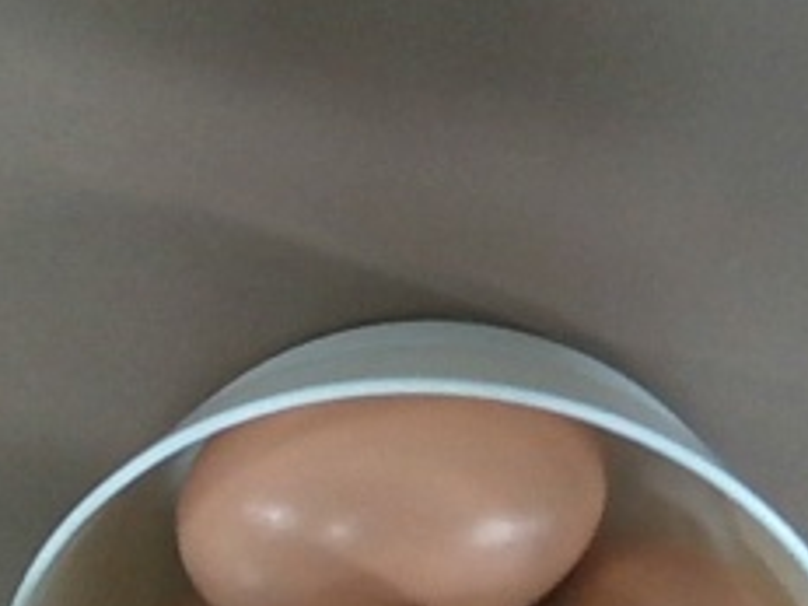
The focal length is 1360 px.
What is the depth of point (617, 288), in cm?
19.6
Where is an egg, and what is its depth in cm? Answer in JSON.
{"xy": [449, 513], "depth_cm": 16.9}
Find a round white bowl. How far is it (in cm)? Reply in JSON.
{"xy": [99, 583], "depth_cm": 18.7}
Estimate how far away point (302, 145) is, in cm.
19.1
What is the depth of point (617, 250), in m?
0.194
